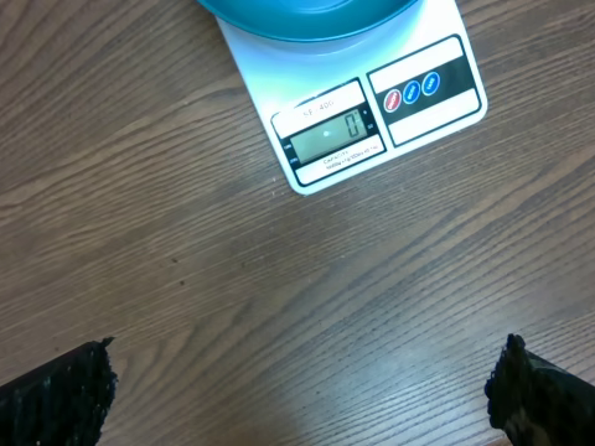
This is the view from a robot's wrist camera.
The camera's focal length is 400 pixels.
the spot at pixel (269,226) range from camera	31.5 centimetres
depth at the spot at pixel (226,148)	30.9 centimetres
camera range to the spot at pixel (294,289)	32.0 centimetres
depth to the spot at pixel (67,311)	33.4 centimetres
